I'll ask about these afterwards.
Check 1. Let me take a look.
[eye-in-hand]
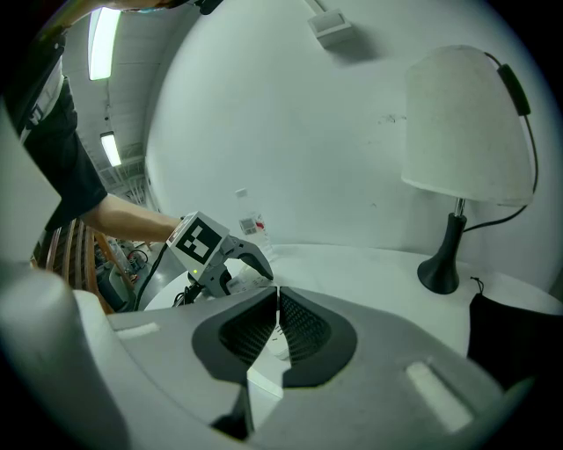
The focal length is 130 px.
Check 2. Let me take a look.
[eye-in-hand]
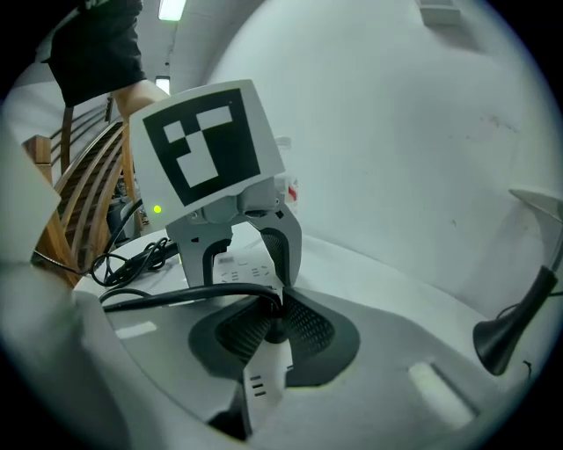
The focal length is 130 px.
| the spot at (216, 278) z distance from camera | 16.5 centimetres |
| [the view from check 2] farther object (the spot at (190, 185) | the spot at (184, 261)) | the spot at (184, 261) |
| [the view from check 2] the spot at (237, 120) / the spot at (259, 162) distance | 3.0 centimetres |
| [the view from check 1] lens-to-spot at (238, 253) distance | 24.1 centimetres |
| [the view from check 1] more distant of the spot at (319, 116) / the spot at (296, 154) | the spot at (296, 154) |
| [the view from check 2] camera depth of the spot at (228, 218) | 10.6 centimetres |
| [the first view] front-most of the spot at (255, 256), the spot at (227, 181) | the spot at (255, 256) |
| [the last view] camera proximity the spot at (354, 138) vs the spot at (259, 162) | the spot at (259, 162) |
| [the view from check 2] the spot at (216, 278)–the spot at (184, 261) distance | 6.7 centimetres |
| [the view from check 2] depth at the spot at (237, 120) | 6.9 centimetres |
